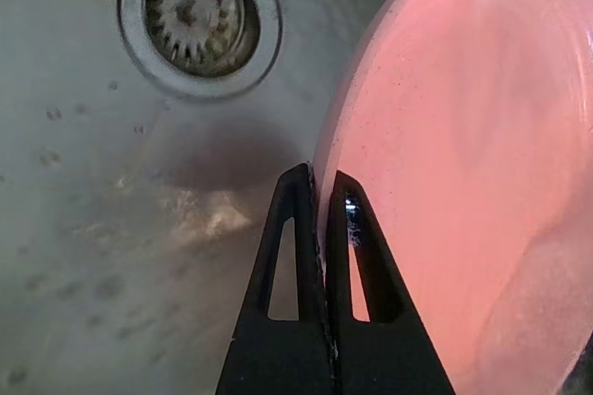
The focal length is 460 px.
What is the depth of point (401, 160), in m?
0.158
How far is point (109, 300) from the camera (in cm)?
28.2
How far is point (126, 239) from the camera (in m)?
0.285
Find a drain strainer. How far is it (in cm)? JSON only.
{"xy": [196, 2], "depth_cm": 29.7}
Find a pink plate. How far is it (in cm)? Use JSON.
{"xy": [483, 124], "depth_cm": 17.7}
